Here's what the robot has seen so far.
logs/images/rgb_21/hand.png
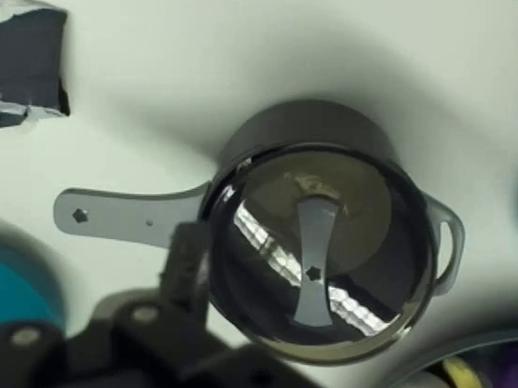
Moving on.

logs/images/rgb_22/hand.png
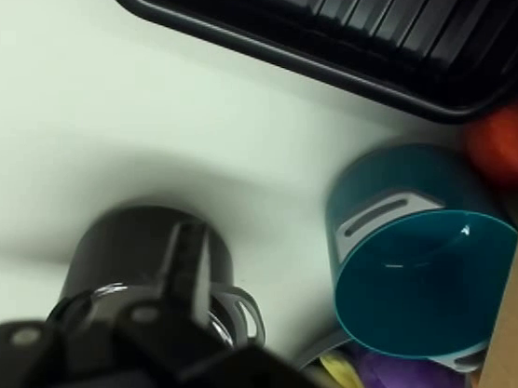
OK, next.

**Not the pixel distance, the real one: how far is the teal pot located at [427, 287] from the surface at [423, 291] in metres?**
about 0.003 m

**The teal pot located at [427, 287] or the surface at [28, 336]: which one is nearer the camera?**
the surface at [28, 336]

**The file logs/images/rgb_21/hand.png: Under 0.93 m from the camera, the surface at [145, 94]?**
yes

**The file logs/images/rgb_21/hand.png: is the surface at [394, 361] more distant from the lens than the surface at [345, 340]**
yes

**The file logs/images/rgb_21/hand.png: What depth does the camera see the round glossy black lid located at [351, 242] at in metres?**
about 0.344 m

